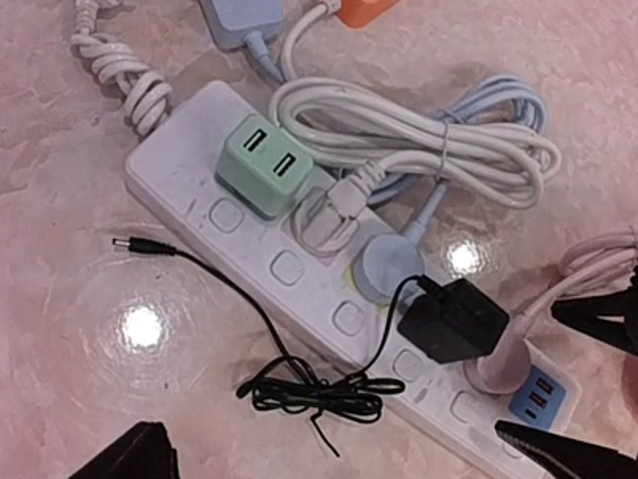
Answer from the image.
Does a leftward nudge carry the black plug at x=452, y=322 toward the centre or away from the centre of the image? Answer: toward the centre
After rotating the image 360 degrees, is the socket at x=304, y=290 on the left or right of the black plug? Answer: left
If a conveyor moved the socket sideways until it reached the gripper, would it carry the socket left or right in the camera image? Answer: right
